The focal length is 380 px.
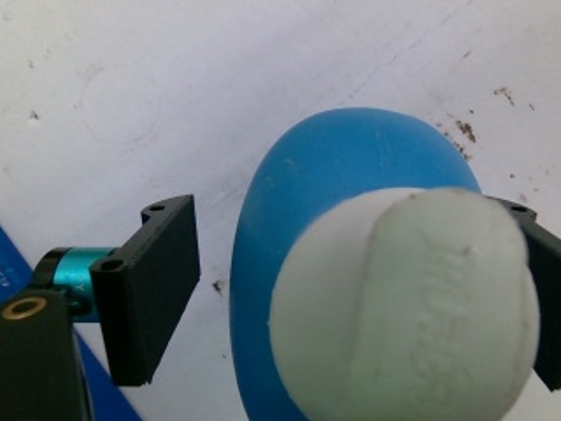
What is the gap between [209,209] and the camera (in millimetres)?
236

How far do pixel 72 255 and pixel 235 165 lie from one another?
157 millimetres

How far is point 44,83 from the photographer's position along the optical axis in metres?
0.241

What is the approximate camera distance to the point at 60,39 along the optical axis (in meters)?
0.241

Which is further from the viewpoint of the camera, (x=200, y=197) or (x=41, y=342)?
(x=200, y=197)

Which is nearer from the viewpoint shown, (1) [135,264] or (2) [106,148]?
(1) [135,264]

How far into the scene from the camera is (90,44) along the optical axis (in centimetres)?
24.0

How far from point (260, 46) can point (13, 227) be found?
7.43 inches

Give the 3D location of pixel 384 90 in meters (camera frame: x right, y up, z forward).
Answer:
(0.064, 0.074, 0.231)

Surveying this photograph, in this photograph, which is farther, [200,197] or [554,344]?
[200,197]

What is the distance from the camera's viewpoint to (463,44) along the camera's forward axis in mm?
227

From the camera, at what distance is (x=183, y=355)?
0.236 metres

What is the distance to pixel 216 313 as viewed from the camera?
0.235m

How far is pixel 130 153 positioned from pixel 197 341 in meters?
0.123

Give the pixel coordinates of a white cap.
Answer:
(404, 297)

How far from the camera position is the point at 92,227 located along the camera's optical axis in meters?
0.239

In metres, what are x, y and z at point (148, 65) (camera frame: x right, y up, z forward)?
(-0.082, 0.089, 0.239)

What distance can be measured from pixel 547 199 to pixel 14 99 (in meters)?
0.335
